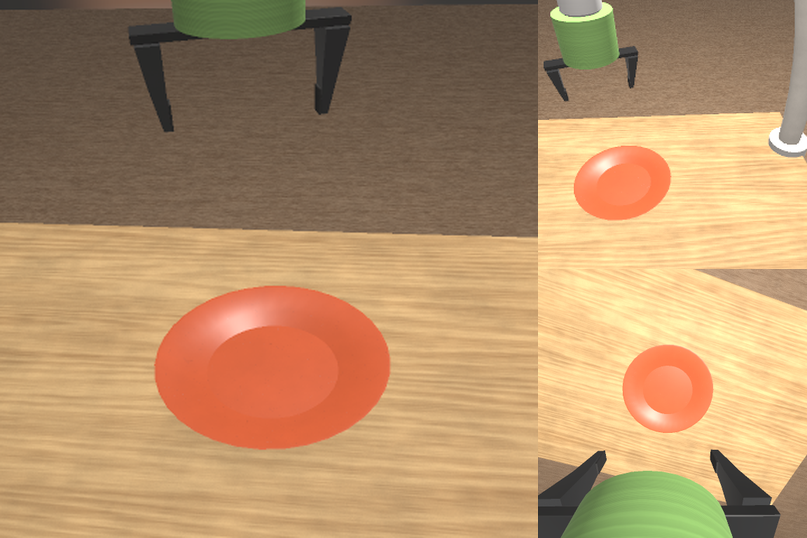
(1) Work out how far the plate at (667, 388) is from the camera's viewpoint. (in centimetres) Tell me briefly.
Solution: It's 36 centimetres away.
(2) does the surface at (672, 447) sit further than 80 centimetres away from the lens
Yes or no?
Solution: no
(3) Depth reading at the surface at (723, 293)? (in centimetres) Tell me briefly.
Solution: Close to 31 centimetres.
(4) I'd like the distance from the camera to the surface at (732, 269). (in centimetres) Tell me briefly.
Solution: That's 88 centimetres.
